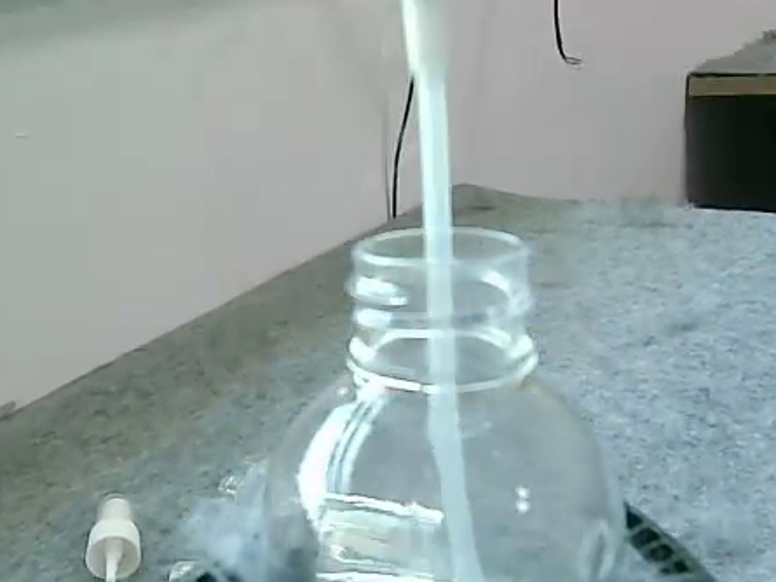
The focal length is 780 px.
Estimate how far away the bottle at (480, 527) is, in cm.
10.7
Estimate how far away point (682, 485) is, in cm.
33.5
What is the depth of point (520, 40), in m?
0.788
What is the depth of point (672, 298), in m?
0.488
